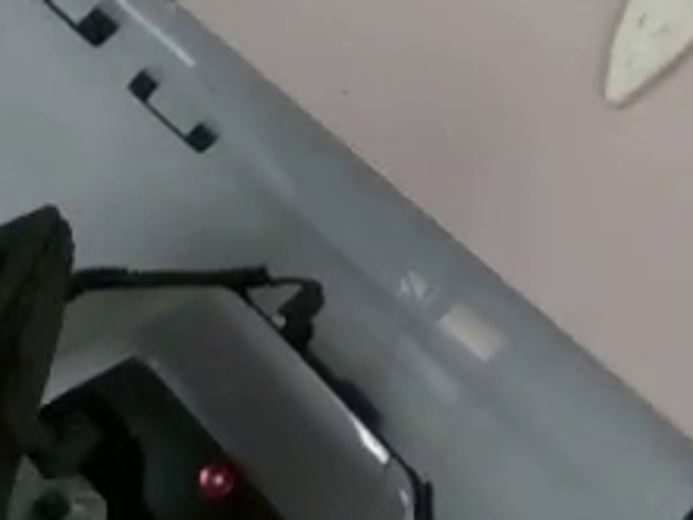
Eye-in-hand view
- How far do you reckon the point at 268,95 is from the point at 512,502 (inches)? Reply in plain English.
- The segment joining the point at 268,95 and the point at 512,502 has a length of 29.3 in.
- How far apart are the point at 337,449 and the point at 362,123 in real space, point to point (inches)? Reply in plain English.
- From the point at 337,449 to the point at 362,123 it is 23.3 in.
- Tell me which of the point at 337,449 and the point at 362,123 sits nearer to the lens. Reply in plain English.
- Of the two, the point at 337,449 and the point at 362,123, the one nearest the camera is the point at 362,123.
- Tell me how far into the scene the point at 246,499 sits, measured from the camera. (Unit: inches) Reply in plain English.
- The depth of the point at 246,499 is 34.4 in.
- How do the point at 638,54 and the point at 512,502 compare, which is closer to the camera? Reply in plain English.
- Looking at the point at 638,54 and the point at 512,502, the camera sits closer to the point at 638,54.
